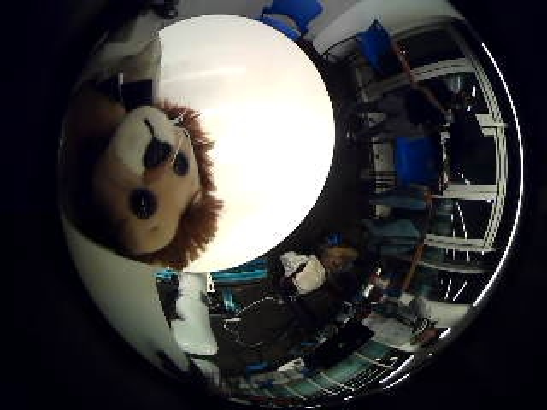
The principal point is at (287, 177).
Is the surface at (330, 144) farther from the camera than the surface at (378, 245), or is it the other way around?
surface at (378, 245)

At what distance from the camera does the surface at (363, 202) appear (m)?
1.959

What is the depth value of the surface at (247, 181) (m)?
0.370

